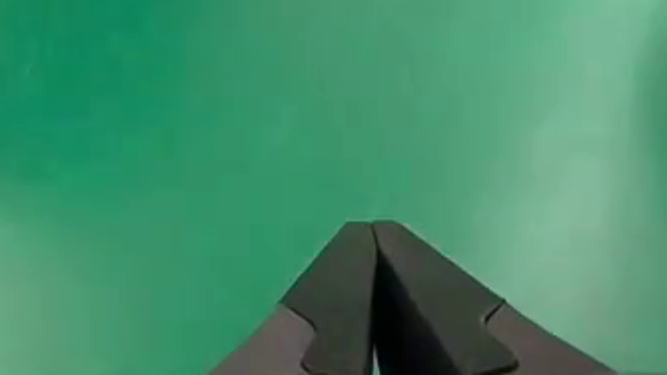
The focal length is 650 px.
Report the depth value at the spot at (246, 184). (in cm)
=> The spot at (246, 184) sits about 20.4cm away.
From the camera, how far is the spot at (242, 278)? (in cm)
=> Close to 19.2cm.
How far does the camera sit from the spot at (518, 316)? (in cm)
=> Approximately 7.2cm.
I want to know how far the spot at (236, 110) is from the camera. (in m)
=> It's roughly 0.214m from the lens.
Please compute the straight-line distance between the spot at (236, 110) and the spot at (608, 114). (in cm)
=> 11.5cm
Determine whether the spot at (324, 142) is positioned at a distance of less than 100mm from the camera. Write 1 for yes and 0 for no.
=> 0
